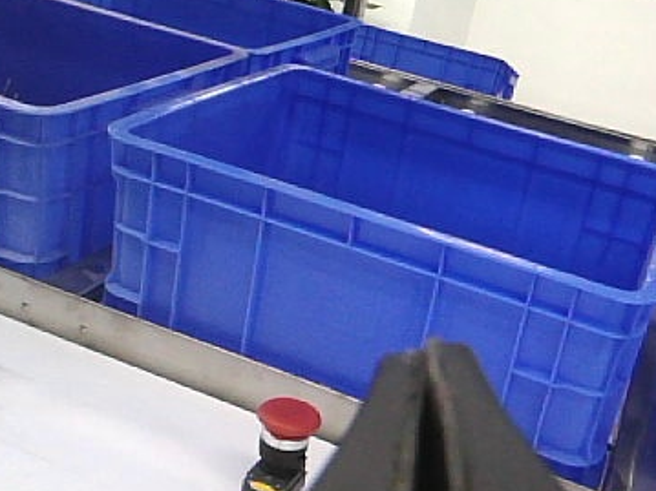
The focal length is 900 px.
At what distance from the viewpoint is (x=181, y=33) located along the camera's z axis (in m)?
1.004

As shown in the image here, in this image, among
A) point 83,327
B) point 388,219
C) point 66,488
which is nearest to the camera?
point 66,488

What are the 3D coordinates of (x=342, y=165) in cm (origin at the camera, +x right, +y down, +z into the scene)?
(1.5, -8.6, 95.9)

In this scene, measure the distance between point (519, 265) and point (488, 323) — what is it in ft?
0.167

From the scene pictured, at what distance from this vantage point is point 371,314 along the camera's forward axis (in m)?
0.656

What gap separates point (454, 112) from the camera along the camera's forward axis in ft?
2.945

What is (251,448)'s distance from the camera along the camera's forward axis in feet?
2.160

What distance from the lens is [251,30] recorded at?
1322 millimetres

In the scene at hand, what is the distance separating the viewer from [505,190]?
0.897m

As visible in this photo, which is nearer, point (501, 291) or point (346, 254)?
point (501, 291)

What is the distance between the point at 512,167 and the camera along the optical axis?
88.8cm

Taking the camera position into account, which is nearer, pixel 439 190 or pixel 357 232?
pixel 357 232

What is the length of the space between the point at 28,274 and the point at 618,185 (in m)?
0.538

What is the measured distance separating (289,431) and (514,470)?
469 mm

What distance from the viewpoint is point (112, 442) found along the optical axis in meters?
0.633

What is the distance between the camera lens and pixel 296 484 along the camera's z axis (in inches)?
22.29

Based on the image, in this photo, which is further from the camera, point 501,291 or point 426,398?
point 501,291

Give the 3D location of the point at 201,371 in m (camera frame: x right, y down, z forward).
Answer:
(-0.097, 0.097, 0.721)

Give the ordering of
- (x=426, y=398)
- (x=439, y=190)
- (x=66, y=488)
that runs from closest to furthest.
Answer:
(x=426, y=398) → (x=66, y=488) → (x=439, y=190)

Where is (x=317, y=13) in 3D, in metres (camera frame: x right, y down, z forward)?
(-0.017, -0.333, 1.279)

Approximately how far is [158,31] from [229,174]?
16.40 inches

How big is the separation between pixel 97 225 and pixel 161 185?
0.158 meters
